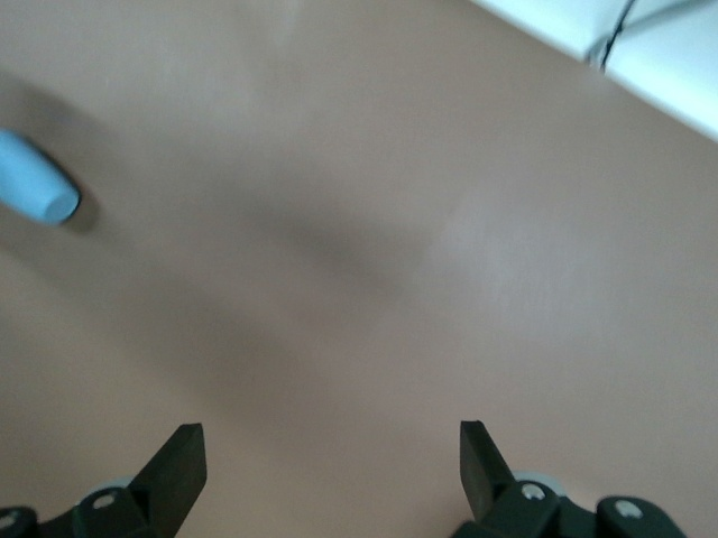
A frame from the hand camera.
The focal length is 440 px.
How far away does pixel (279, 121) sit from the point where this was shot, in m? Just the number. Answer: 0.524
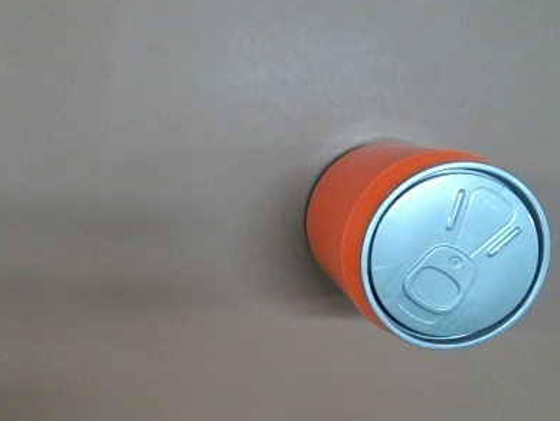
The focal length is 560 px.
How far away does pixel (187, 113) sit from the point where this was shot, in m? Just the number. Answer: 0.641
